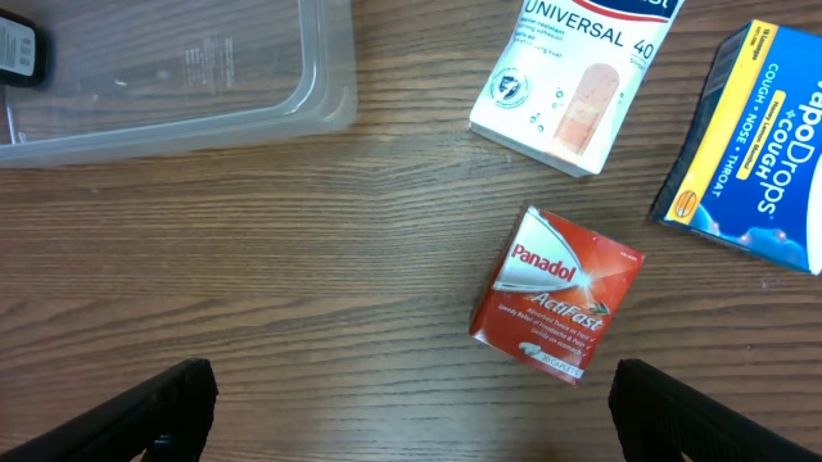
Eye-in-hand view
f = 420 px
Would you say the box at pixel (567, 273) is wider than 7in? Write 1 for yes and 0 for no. 0
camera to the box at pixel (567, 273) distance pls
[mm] 239mm.
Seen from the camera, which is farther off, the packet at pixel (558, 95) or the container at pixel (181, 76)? The container is further.
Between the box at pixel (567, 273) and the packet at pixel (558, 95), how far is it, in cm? I get 9.9cm.
